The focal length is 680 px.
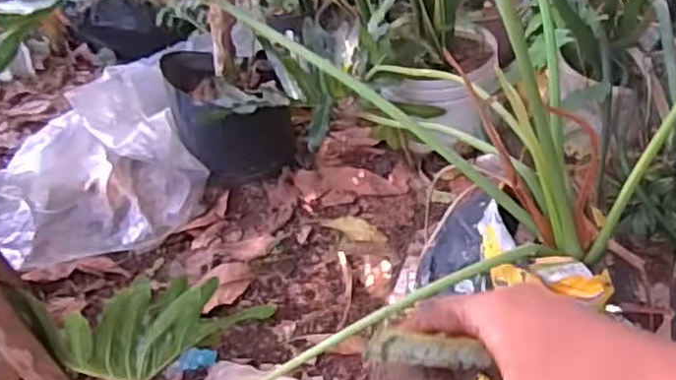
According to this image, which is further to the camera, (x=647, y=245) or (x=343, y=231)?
(x=343, y=231)

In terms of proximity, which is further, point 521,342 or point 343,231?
point 343,231

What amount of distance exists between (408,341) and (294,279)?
2.767ft

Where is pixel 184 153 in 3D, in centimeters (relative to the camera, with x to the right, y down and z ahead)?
(-27.8, -6.8, 137.1)

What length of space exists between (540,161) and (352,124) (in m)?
0.834

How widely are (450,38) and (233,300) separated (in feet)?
2.013

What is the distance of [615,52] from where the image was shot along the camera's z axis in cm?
102.3

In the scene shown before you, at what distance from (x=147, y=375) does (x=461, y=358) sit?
0.595 meters

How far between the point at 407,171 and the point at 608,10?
1.701 feet

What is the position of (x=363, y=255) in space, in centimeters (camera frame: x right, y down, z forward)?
(4.9, 11.5, 120.2)

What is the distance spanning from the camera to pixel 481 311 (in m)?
0.330

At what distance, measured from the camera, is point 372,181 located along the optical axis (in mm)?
1346

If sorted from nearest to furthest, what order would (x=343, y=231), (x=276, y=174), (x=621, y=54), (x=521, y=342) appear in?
(x=521, y=342) < (x=621, y=54) < (x=343, y=231) < (x=276, y=174)

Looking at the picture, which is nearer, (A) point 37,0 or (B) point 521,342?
(B) point 521,342

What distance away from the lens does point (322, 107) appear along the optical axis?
3.832ft

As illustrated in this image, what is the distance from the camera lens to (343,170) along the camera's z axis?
1390 millimetres

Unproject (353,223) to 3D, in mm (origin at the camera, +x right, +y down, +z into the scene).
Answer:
(34, 63, 1275)

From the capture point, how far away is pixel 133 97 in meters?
1.491

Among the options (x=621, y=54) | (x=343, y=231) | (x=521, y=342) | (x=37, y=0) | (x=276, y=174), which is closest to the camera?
(x=521, y=342)

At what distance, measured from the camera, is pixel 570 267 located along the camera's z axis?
719 millimetres

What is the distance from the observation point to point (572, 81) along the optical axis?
3.726 ft

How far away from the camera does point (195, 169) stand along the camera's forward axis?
1.366 metres

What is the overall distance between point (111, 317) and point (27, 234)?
572 mm
